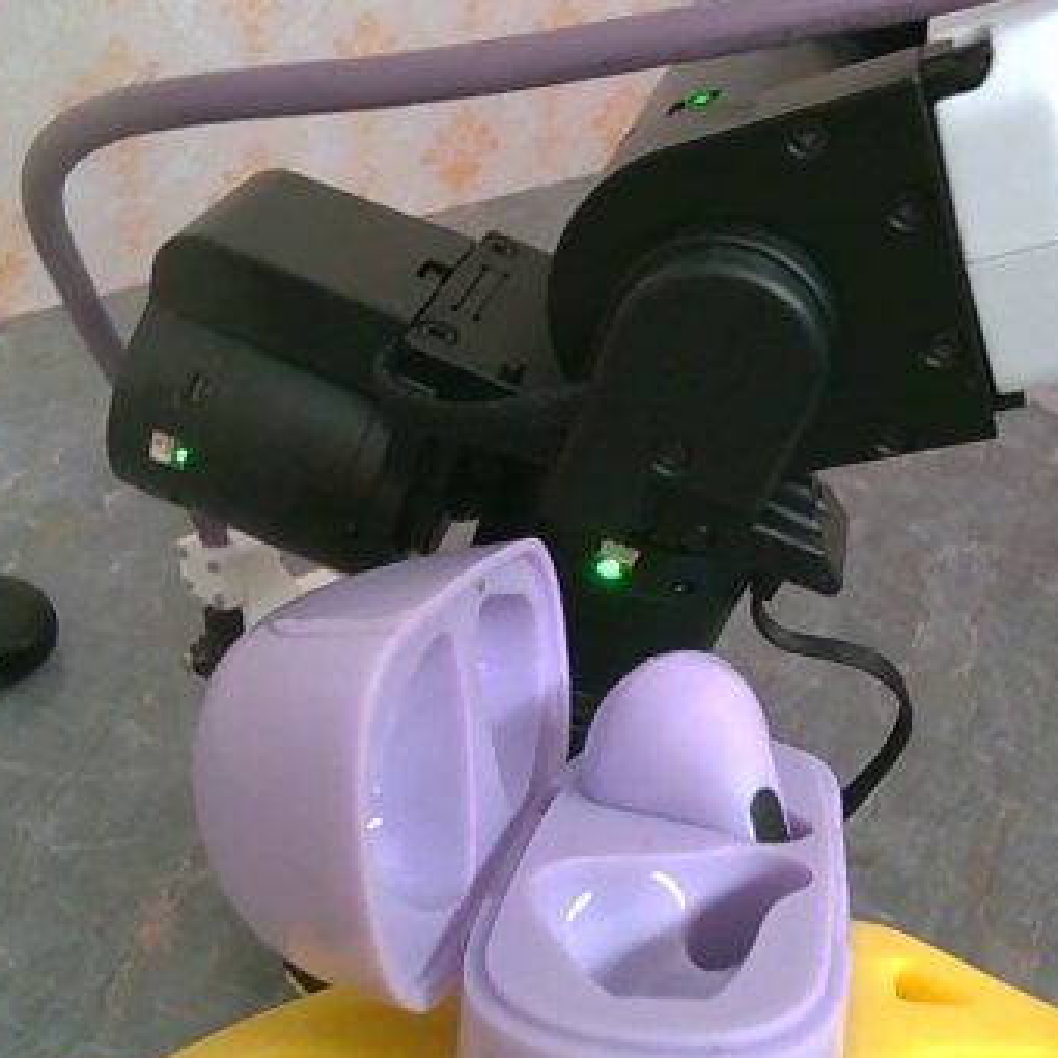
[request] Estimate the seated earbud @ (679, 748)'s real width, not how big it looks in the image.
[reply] 1.2cm
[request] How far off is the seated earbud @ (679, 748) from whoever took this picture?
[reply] 7.9cm
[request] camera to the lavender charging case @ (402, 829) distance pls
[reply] 6.8cm
